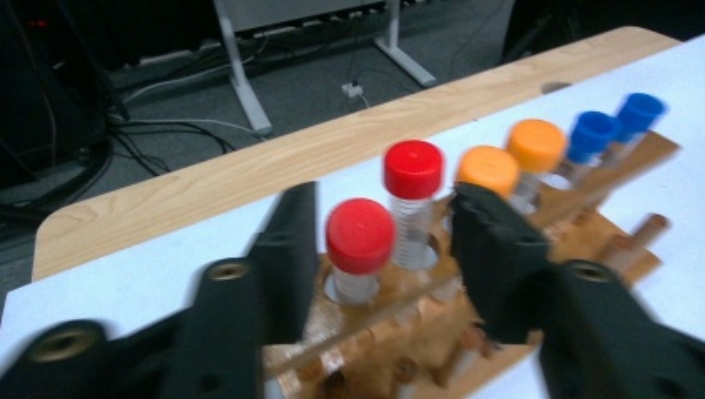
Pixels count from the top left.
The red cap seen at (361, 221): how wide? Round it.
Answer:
Something like 0.02 m.
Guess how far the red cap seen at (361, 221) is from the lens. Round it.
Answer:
I'd estimate 0.10 m.
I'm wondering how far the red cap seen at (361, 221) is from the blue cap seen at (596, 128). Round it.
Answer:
About 0.12 m.
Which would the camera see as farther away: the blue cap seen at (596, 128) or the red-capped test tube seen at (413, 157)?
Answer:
The blue cap.
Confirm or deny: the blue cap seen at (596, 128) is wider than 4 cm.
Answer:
no
